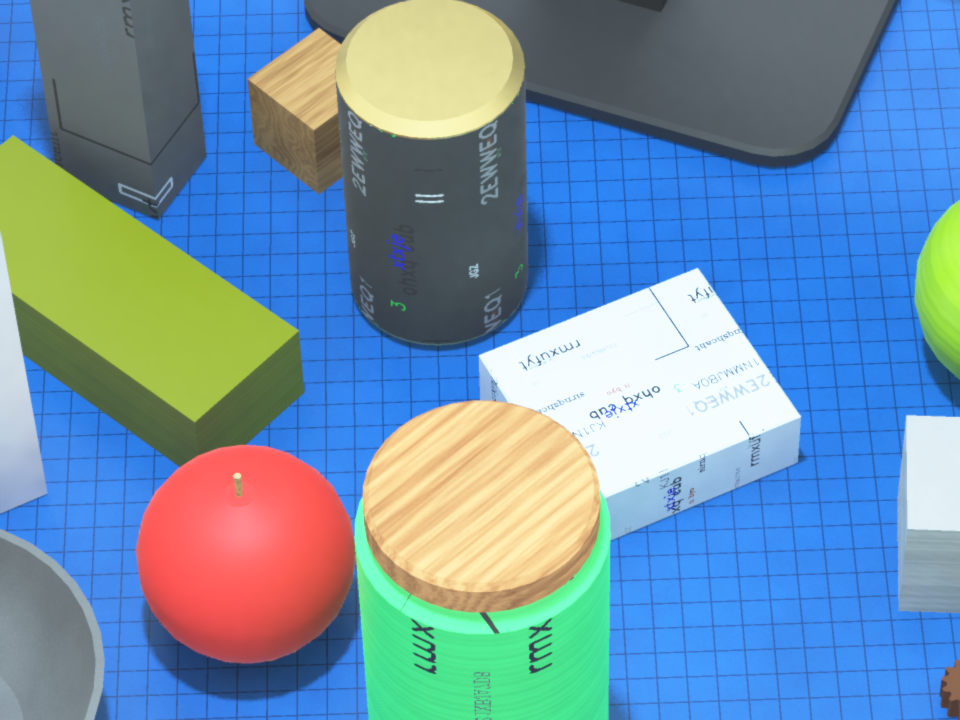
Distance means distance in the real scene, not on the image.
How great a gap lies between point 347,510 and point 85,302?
0.121 m

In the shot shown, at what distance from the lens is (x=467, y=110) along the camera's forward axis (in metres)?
1.335

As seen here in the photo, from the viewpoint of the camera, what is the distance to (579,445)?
1.211 metres

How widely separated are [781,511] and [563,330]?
0.101 m

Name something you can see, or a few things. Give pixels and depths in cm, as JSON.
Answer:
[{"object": "block", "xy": [137, 317], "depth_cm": 139.2}, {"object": "cube", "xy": [300, 111], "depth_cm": 145.1}]

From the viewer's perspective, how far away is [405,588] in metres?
1.193

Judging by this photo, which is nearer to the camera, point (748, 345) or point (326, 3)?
point (748, 345)

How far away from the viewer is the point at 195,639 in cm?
130.9

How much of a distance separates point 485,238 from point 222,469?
0.140 metres

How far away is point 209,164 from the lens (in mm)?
1485

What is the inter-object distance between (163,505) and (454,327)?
155 millimetres

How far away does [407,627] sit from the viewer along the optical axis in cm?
120.2

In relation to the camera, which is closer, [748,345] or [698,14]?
[748,345]

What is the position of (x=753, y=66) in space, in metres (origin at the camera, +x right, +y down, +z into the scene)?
(0.105, -0.113, 1.497)

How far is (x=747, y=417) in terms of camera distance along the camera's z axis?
136.8cm

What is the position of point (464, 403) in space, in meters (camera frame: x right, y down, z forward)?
(-0.005, 0.014, 1.222)

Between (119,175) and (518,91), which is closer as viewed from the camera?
(518,91)

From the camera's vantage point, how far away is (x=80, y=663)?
1309 millimetres
